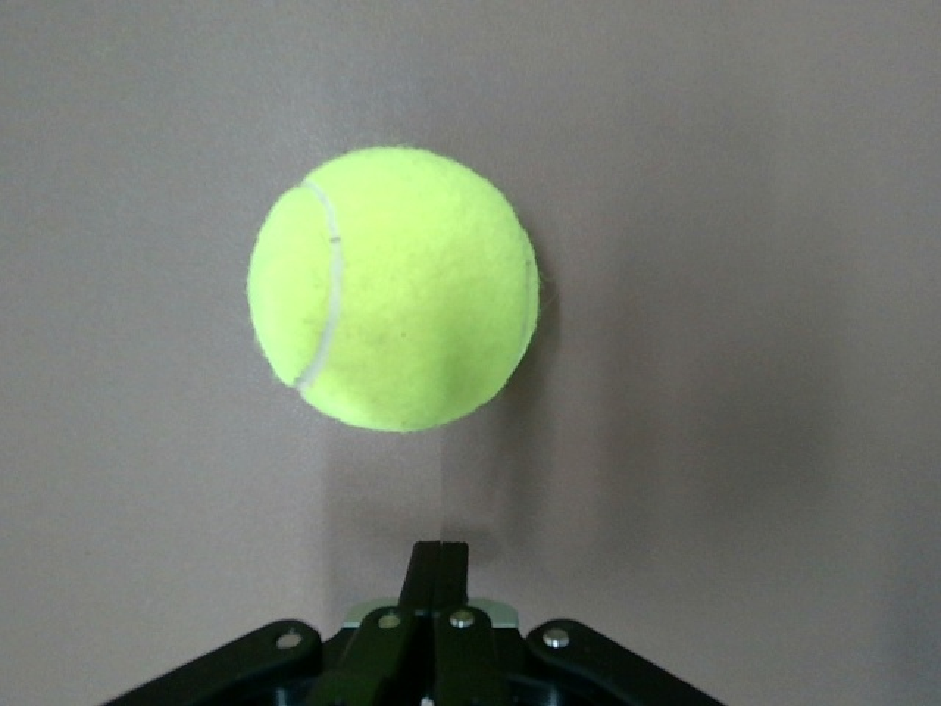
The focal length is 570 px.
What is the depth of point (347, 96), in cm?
15.4
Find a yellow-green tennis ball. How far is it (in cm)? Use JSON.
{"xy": [393, 278], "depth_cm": 10.8}
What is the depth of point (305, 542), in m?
0.167
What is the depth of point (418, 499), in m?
0.165
